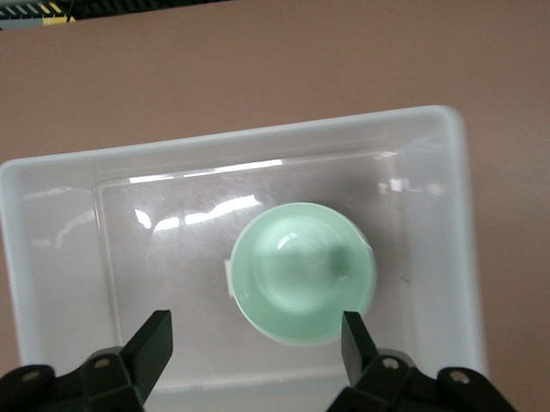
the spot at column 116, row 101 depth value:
32.8 centimetres
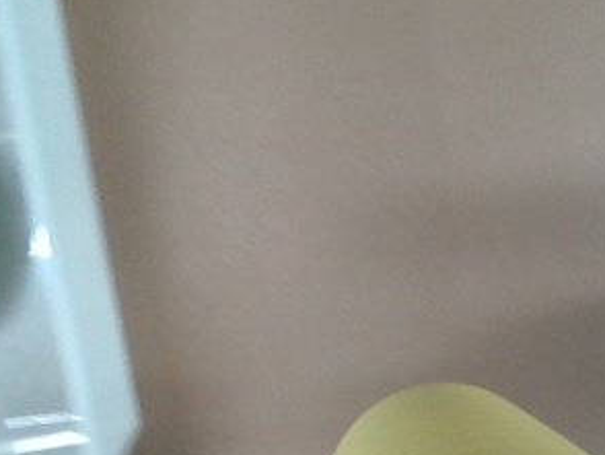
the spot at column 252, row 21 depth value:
38.0 centimetres
